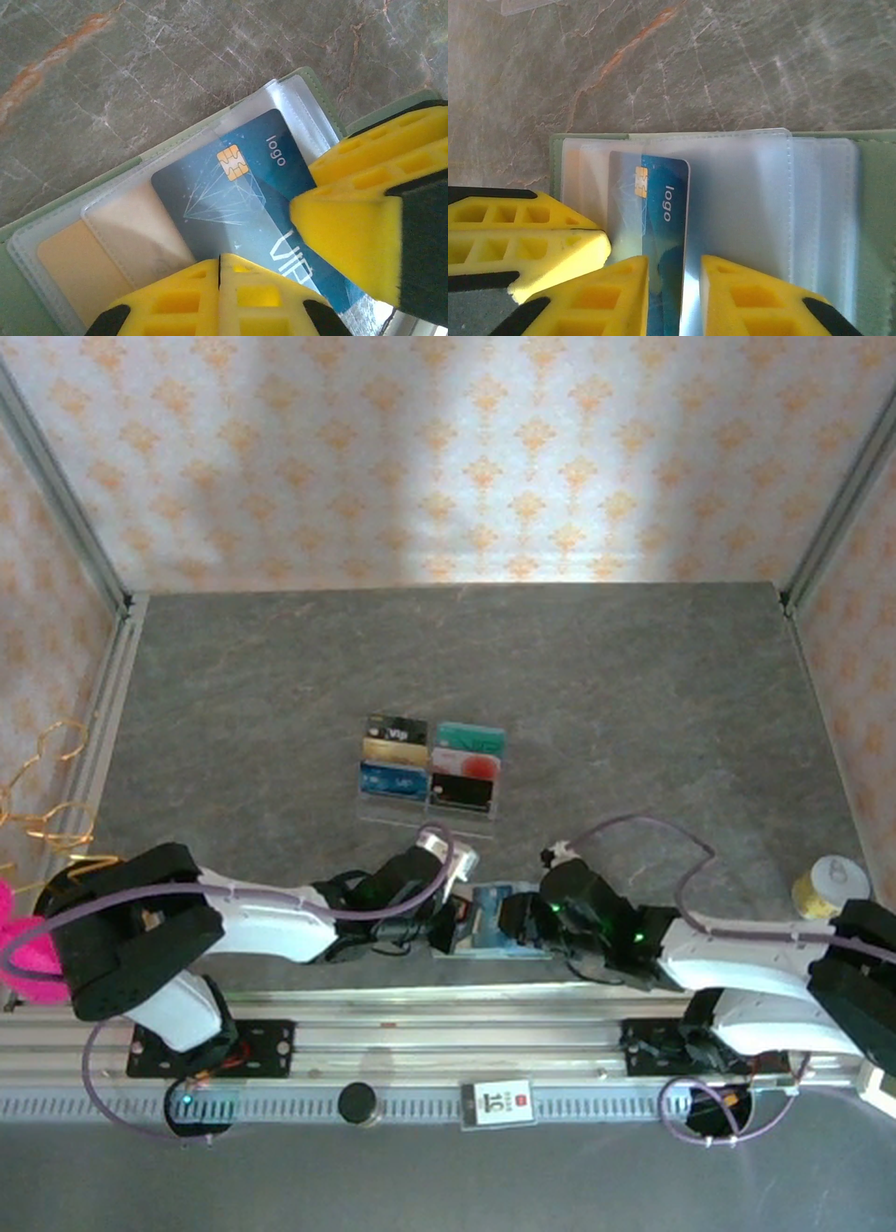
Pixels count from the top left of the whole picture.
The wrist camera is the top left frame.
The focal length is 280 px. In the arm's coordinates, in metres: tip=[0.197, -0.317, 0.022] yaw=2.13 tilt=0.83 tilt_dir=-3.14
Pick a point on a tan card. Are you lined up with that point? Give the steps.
Tan card: pixel (73, 260)
Going straight down, the gripper lands at: (208, 266)
Error right in the image ~ -0.045 m
Error up in the image ~ 0.005 m
Image right, in the arm's axes = (cos(yaw), sin(yaw)) = (cos(2.13), sin(2.13)) = (-0.531, 0.848)
Image up, in the arm's axes = (-sin(yaw), cos(yaw)) = (-0.848, -0.531)
Move = error right * image right + error up * image up = -0.045 * (-0.531, 0.848) + 0.005 * (-0.848, -0.531) = (0.020, -0.041) m
New position = tip + move = (0.197, -0.317) + (0.020, -0.041) = (0.217, -0.358) m
Distance to move = sqrt(0.020**2 + (-0.041)**2) = 0.046 m
Lined up (within 0.02 m)? 0.046 >= 0.02, so no
